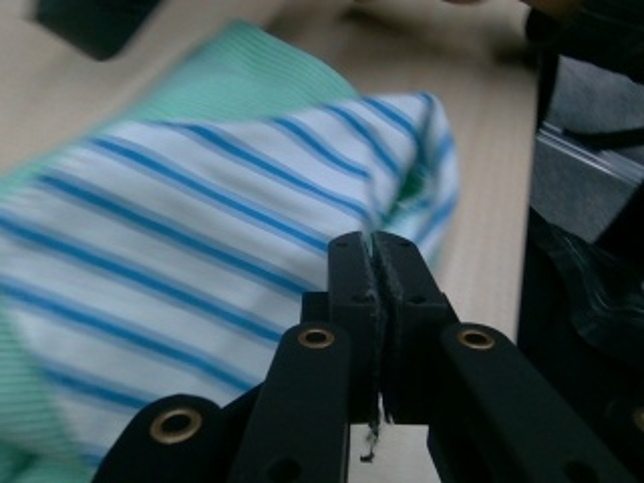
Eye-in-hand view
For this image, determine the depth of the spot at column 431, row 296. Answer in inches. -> approximately 3.1in
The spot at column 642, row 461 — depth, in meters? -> approximately 0.049m
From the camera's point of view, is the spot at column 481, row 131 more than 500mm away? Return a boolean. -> false
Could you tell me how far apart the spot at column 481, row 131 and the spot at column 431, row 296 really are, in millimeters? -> approximately 159mm
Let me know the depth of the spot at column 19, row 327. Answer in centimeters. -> approximately 11.4cm
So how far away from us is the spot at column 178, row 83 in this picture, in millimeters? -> approximately 179mm
